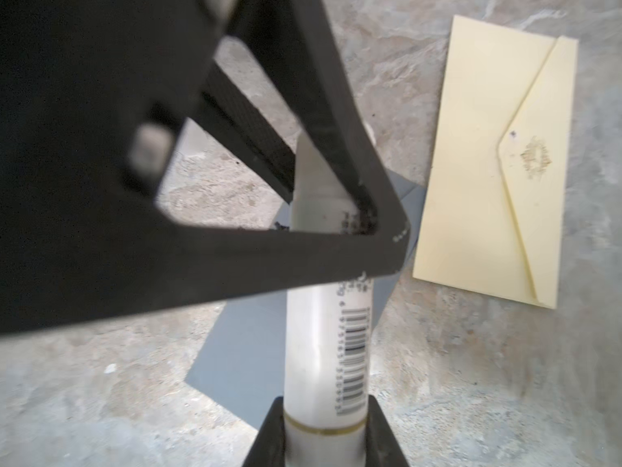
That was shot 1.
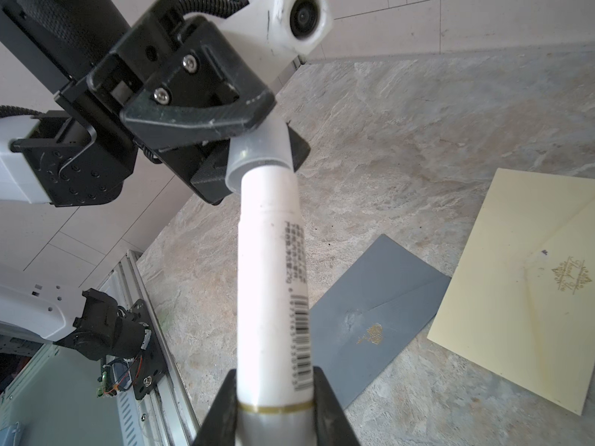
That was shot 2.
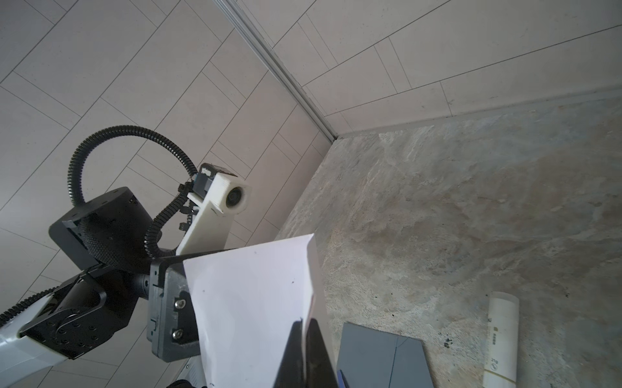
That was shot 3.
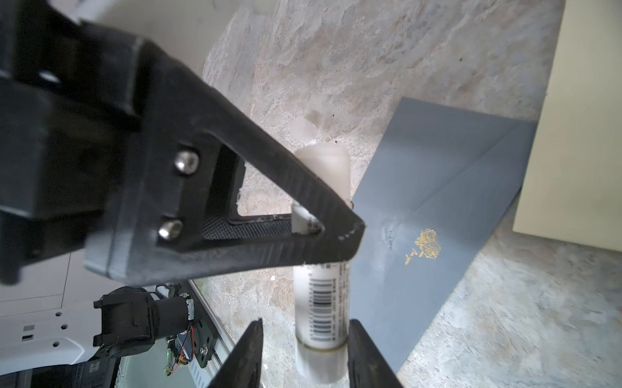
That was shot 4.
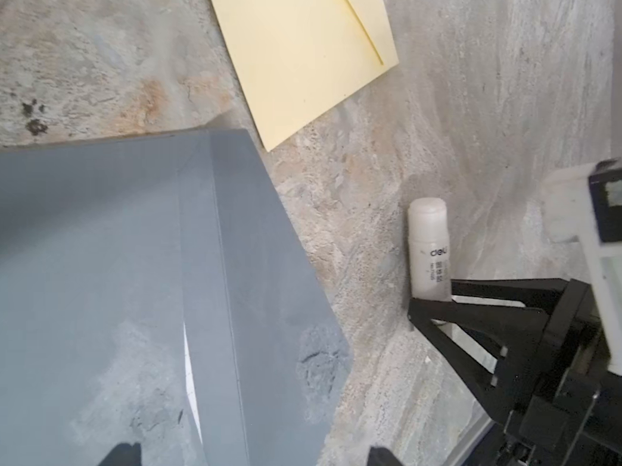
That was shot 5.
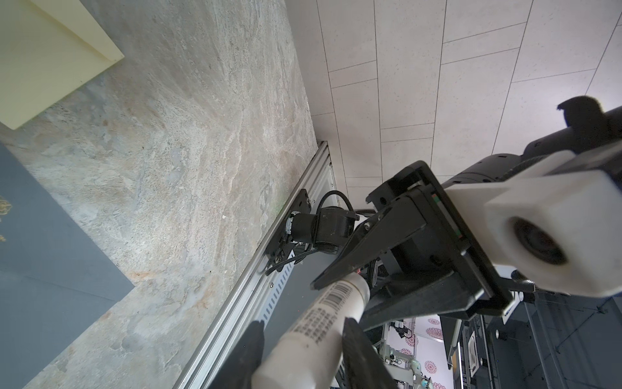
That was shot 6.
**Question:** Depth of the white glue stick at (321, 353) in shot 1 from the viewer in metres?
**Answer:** 0.068

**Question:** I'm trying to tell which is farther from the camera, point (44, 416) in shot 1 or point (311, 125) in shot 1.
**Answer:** point (44, 416) in shot 1

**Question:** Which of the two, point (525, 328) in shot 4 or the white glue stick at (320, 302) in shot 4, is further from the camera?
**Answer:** point (525, 328) in shot 4

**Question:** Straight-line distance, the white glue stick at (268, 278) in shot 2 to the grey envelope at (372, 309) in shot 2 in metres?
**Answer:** 0.275

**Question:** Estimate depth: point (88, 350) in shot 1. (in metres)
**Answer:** 0.221

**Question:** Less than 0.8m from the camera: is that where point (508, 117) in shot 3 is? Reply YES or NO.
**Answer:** YES

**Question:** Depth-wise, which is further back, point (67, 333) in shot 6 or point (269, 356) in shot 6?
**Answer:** point (67, 333) in shot 6

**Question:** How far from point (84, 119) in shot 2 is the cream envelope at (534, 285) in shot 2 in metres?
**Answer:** 0.420

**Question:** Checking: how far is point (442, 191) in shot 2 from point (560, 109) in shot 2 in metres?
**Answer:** 0.160

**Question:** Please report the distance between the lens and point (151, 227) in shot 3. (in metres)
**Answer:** 0.216

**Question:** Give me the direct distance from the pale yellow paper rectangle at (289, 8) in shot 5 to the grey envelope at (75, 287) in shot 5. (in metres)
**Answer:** 0.155

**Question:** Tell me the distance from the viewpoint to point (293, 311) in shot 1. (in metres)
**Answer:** 0.073

